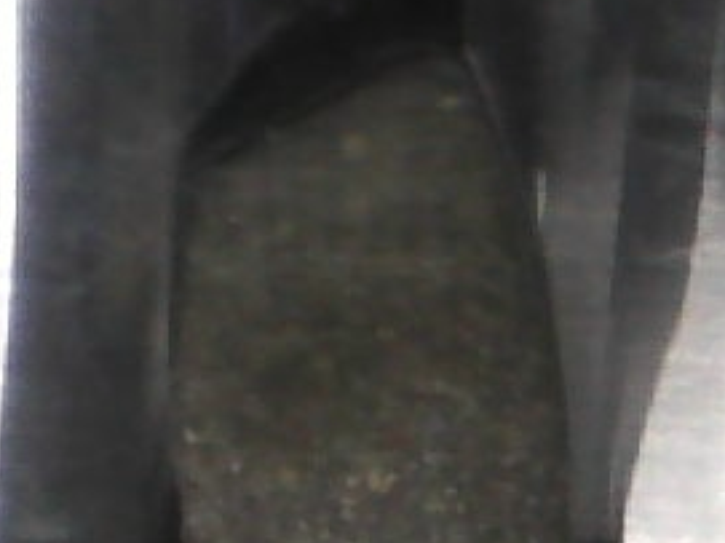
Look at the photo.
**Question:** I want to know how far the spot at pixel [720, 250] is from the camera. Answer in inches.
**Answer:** 4.7 in.

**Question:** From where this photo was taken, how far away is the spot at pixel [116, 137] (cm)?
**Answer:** 11.7 cm.

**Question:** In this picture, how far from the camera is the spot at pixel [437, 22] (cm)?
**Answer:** 11.3 cm.

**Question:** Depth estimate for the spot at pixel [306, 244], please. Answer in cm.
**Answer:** 10.2 cm.

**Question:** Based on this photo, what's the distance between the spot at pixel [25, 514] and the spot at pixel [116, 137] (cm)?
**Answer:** 3.8 cm.

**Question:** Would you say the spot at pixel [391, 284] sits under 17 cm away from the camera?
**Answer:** Yes.

